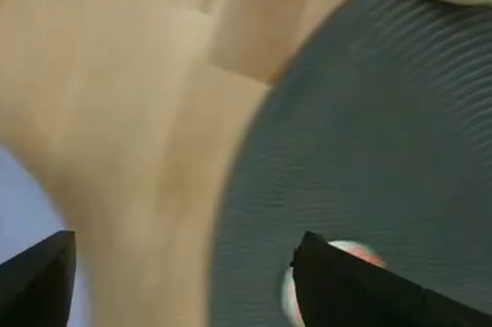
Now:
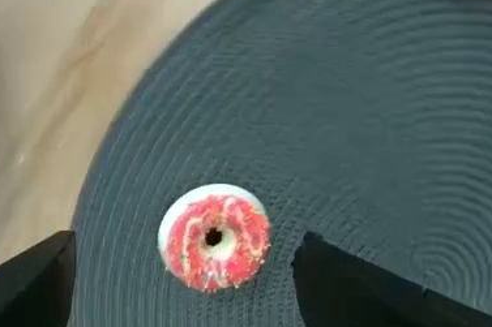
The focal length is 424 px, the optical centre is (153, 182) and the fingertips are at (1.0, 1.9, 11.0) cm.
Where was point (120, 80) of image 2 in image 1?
[207, 192]
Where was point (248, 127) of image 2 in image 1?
[329, 187]
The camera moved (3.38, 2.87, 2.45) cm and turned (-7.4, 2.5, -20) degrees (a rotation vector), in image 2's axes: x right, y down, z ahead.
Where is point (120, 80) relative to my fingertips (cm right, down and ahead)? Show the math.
Match in image 1: (207, 192)
Lens distortion: small
Corrected for the turn = (207, 192) rotated by (7.4, -2.5, 20) degrees = (192, 153)
Parallax in y = 153 - 80 = 73 px
Pixels from centre = 153 - 182 = -29 px
Depth = (focal length * move down - pixels from centre * move ahead) / parallax = (424 * 2.87 - (-29) * 2.45) / 73 = (1216.88 - (-71.05)) / 73 = 1287.93 / 73 = 17.6 cm
Right of the camera = (x - centre x) * depth / focal length = (120 - 153) * 17.6 / 424 = -1.4 cm
Down from the camera = (y - centre y) * depth / focal length = (80 - 182) * 17.6 / 424 = -4.2 cm
From the fingertips = (right, down, depth) - fingertips = (-1.4, -4.2, 17.6) - (1.0, 1.9, 11.0) = (-2.4, -6.1, 6.6) cm
Would closing now pinch that exact spot? no
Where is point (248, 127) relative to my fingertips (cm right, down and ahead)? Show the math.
Match in image 1: (329, 187)
Lens distortion: small
Corrected for the turn = (329, 187) rotated by (7.4, -2.5, 20) degrees = (305, 189)
Parallax in y = 189 - 127 = 62 px
Pixels from centre = 189 - 182 = 7 px
Depth = (focal length * move down - pixels from centre * move ahead) / parallax = (424 * 2.87 - 7 * 2.45) / 62 = (1216.88 - 17.15) / 62 = 1199.73 / 62 = 19.4 cm
Right of the camera = (x - centre x) * depth / focal length = (248 - 153) * 19.4 / 424 = 4.3 cm
Down from the camera = (y - centre y) * depth / focal length = (127 - 182) * 19.4 / 424 = -2.5 cm
From the fingertips = (right, down, depth) - fingertips = (4.3, -2.5, 19.4) - (1.0, 1.9, 11.0) = (3.3, -4.4, 8.4) cm
Would closing now pinch that exact spot? no
